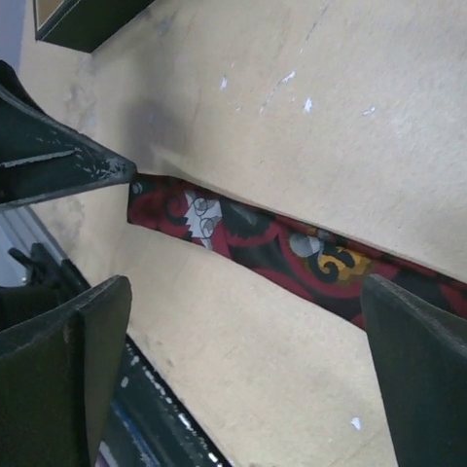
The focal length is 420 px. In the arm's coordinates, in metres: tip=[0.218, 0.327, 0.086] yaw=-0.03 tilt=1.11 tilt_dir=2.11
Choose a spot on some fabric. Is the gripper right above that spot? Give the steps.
Fabric: pixel (309, 260)
Going straight down, the gripper lands at: (352, 269)
Error right in the picture ≈ -0.024 m
Error up in the picture ≈ 0.003 m
Picture right, in the arm's axes = (cos(yaw), sin(yaw)) = (cos(-0.03), sin(-0.03)) = (1.000, -0.030)
Picture up, in the arm's axes = (-sin(yaw), cos(yaw)) = (0.030, 1.000)
Move = error right · picture right + error up · picture up = -0.024 · (1.000, -0.030) + 0.003 · (0.030, 1.000) = (-0.024, 0.004) m
Target = tip + move = (0.218, 0.327) + (-0.024, 0.004) = (0.194, 0.331) m
Distance to move = √((-0.024)² + 0.004²) = 0.024 m
Lined up (within 0.02 m)? 0.024 ≥ 0.02, so no
